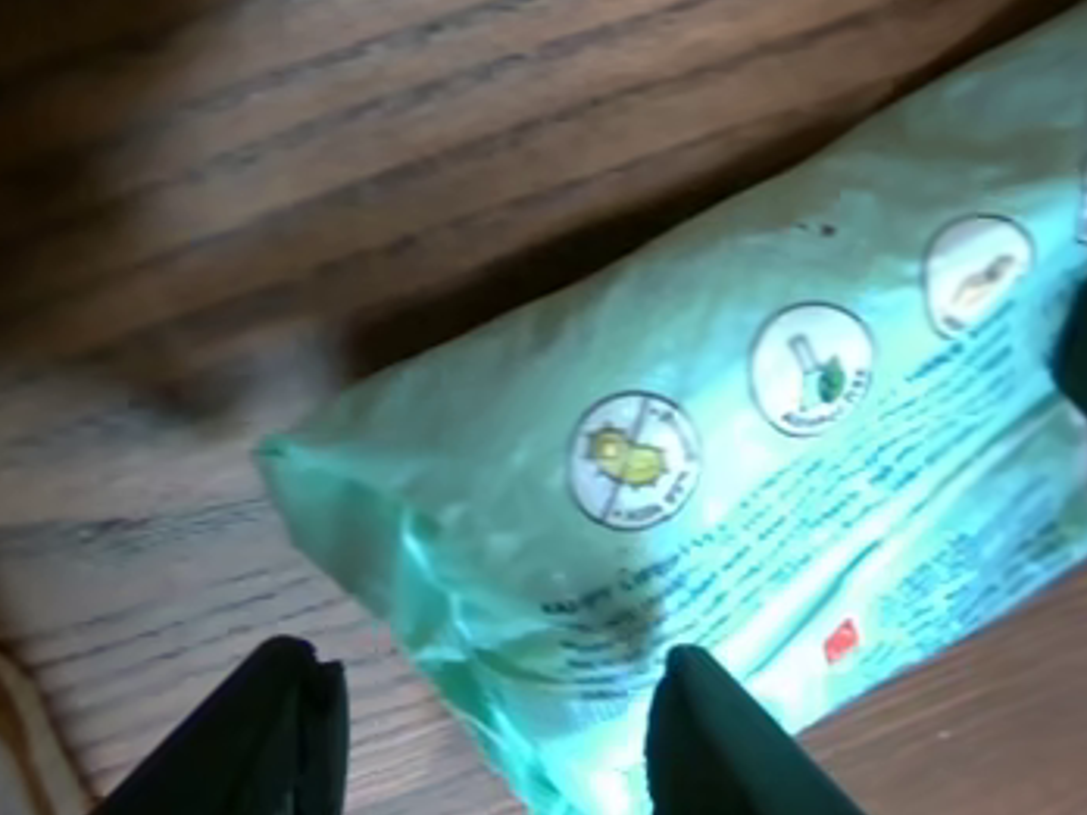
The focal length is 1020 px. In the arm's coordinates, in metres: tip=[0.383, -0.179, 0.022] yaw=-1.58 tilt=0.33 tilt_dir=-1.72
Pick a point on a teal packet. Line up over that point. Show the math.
Teal packet: at (751, 457)
Going straight down, the gripper lands at: (459, 663)
Error right in the picture ≈ 0.030 m
Error up in the picture ≈ 0.018 m
Picture right, in the arm's axes = (cos(yaw), sin(yaw)) = (cos(-1.58), sin(-1.58)) = (-0.009, -1.000)
Picture up, in the arm's axes = (-sin(yaw), cos(yaw)) = (1.000, -0.009)
Move = error right · picture right + error up · picture up = 0.030 · (-0.009, -1.000) + 0.018 · (1.000, -0.009) = (0.018, -0.030) m
Target = tip + move = (0.383, -0.179) + (0.018, -0.030) = (0.401, -0.209) m
Length of the move = √(0.018² + (-0.030)²) = 0.035 m
Lined up already (within 0.02 m)? 0.035 ≥ 0.02, so no
